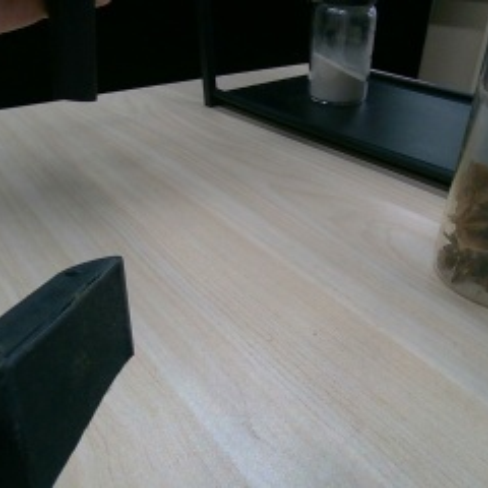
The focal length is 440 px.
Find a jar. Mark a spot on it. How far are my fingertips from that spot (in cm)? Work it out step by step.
Where the fingertips would meet: at (321, 270), depth ≈ 11.2 cm
Jar: at (350, 70), depth ≈ 40.9 cm
Forward = object depth − fingertip depth = 40.9 − 11.2 = 29.7 cm
Right of the fingertips ≈ 5.1 cm
Down from the fingertips ≈ -16.8 cm
Total distance = √(forward² + right² + down²) = √(29.7² + 5.1² + (-16.8)²) = 34.5 cm
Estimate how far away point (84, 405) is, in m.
0.076
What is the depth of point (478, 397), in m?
0.159
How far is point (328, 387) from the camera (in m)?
0.161
